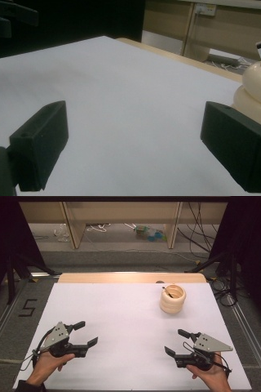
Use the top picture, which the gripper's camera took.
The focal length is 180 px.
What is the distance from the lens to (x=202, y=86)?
38.7cm

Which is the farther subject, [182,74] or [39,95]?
[182,74]

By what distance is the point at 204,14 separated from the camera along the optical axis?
1.462 metres

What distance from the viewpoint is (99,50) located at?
0.545 m

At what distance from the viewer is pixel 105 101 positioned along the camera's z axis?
0.328 metres

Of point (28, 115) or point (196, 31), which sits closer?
point (28, 115)

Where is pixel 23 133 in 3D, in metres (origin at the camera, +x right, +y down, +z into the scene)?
(-0.039, 0.013, 0.061)

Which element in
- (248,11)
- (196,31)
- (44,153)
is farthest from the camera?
(196,31)

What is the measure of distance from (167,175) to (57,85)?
0.279 metres

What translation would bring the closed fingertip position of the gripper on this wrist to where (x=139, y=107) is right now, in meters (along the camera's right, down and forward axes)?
(0.015, 0.010, 0.205)

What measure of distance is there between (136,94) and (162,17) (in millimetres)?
1646

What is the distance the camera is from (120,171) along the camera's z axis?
8.36 inches

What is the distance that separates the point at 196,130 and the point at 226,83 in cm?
18.7

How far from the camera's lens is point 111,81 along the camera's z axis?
389 millimetres

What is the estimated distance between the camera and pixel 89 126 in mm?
271

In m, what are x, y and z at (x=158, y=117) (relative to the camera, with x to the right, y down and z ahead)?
(0.046, 0.033, 0.297)

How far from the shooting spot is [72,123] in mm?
274

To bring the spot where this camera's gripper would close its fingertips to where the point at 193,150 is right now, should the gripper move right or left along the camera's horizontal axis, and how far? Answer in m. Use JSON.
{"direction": "right", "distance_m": 0.084}

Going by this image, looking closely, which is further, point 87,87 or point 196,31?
point 196,31

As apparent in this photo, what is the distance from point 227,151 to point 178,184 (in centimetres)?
14.3

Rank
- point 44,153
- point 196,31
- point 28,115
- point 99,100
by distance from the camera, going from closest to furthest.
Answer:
point 44,153 < point 28,115 < point 99,100 < point 196,31

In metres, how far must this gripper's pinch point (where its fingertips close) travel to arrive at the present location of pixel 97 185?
0.129

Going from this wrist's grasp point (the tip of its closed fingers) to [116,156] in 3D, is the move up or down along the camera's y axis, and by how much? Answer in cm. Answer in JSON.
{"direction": "down", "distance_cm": 6.9}

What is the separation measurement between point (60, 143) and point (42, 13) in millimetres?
794

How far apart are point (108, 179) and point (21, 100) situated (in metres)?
0.229

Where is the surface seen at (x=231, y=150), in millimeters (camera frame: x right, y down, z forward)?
(43, 23, 79)

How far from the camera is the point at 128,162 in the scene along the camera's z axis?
22.3 centimetres
